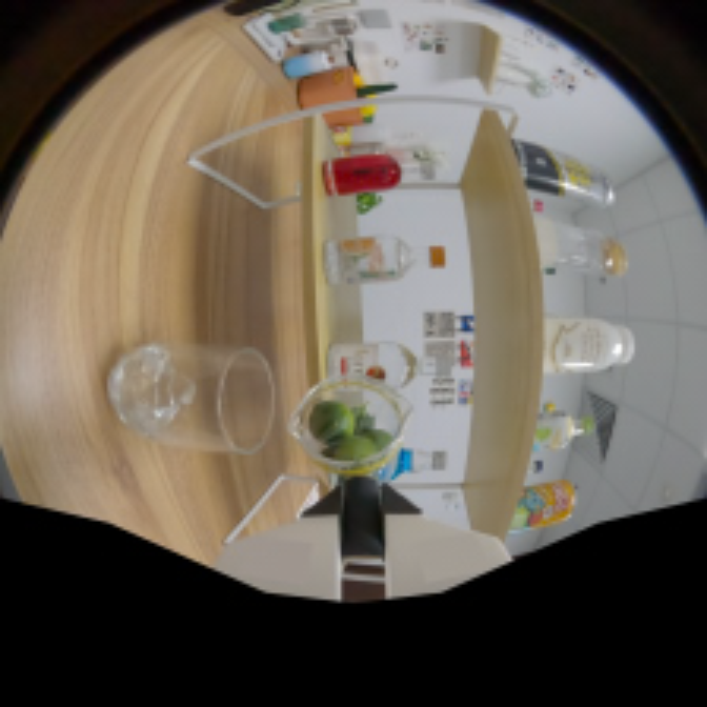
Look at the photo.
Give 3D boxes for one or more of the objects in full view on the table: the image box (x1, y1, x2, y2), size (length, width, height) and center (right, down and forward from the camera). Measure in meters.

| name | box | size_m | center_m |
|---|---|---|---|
| clear drinking glass | [107, 344, 275, 454] | [0.065, 0.060, 0.136] | [-0.127, 0.029, 0.160] |

